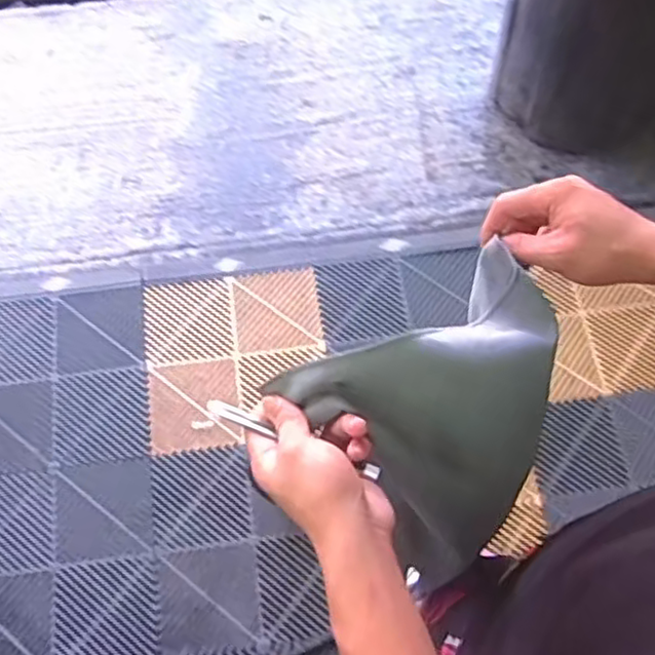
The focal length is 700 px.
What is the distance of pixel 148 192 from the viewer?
1771 mm

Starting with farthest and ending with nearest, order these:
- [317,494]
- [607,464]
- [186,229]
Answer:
[186,229], [607,464], [317,494]

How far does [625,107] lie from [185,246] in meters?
1.214

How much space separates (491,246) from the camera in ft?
1.905

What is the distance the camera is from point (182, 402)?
151.5 centimetres

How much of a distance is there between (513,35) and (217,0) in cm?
93.0

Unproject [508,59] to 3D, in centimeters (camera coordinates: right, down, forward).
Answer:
(46.4, -68.7, 179.8)

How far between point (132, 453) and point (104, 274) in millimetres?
433

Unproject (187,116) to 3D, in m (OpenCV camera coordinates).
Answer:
(-0.380, -0.572, 1.904)

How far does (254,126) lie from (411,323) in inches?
27.85

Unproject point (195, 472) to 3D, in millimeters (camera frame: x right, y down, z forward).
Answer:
(-277, 305, 1475)

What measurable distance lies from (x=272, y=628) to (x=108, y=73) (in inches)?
60.04

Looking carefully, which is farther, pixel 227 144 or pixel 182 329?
pixel 227 144

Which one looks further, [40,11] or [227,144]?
[40,11]

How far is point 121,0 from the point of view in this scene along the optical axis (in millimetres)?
2174

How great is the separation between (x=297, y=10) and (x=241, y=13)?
0.557 ft

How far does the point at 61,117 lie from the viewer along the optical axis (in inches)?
74.30

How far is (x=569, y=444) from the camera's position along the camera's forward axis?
4.944 feet

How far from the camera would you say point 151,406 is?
152.0 cm

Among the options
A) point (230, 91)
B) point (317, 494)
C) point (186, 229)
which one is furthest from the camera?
point (230, 91)

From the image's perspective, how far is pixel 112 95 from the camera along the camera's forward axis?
194.8 cm

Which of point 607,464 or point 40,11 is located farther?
point 40,11

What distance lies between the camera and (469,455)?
1.915 ft
